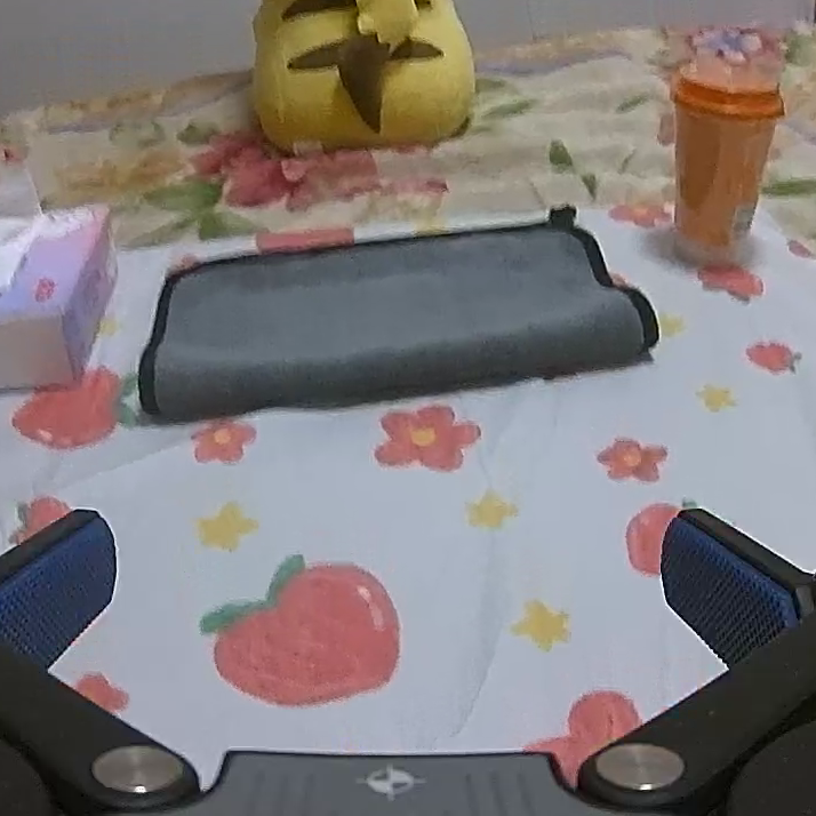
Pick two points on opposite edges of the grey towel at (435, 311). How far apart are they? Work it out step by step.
Real size ≈ 31.2 cm
Edge pixels: (142, 353), (628, 284)
Size in the image = sqrt((628 - 142)^2 + (353 - 284)^2) = 491 px
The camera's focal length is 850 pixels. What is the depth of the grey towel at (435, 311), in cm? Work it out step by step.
Distance = focal length * real size / size in the image = 850 * 31.2 / 491 = 54.0 cm
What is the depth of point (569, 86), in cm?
101.8
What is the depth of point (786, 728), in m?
0.067
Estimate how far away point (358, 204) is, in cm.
75.3
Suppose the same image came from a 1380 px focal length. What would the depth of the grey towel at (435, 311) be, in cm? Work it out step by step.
Distance = focal length * real size / size in the image = 1380 * 31.2 / 491 = 87.7 cm
